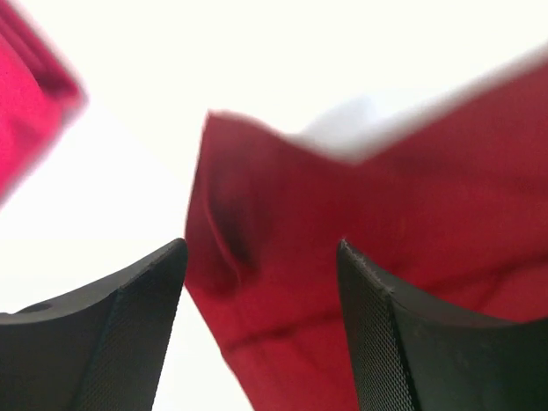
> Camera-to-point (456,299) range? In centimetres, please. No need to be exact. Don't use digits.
Twenty centimetres.
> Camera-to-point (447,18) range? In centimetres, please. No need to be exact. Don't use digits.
Seventeen centimetres.
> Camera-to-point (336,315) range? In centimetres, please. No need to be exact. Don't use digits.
Twenty-one centimetres.
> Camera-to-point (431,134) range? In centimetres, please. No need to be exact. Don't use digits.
Eighteen centimetres.
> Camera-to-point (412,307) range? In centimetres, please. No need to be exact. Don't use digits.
Eight centimetres.
